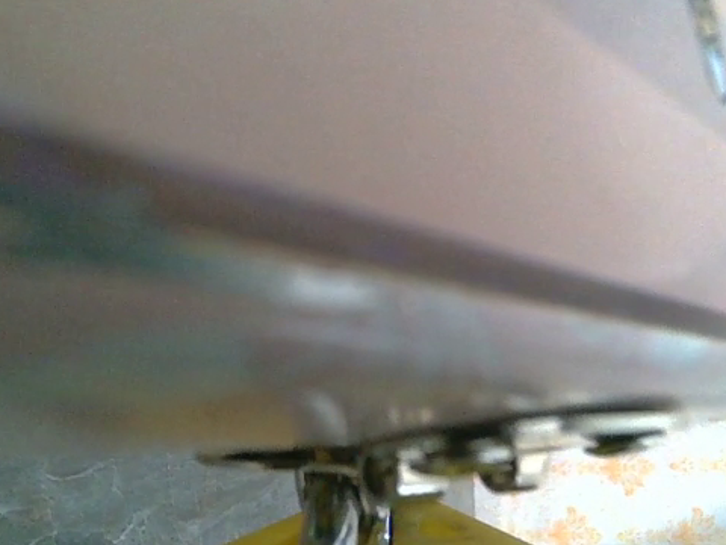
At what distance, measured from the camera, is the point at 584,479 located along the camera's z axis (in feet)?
2.127

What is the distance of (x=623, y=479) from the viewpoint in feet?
2.079

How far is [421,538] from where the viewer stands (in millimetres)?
75

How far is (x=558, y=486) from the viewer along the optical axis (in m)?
0.654

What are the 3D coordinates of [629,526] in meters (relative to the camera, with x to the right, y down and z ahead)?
(0.283, 0.268, 0.611)

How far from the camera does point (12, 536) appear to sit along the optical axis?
0.132 metres

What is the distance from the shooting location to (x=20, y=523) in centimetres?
13.4

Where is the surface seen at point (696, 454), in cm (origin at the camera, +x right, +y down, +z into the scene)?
(35.5, 19.4, 61.9)

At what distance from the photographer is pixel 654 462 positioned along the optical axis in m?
0.630

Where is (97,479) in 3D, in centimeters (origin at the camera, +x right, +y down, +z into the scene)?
(-7.2, 5.6, 15.8)

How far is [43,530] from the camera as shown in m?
0.140

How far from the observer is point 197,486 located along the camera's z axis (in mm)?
197
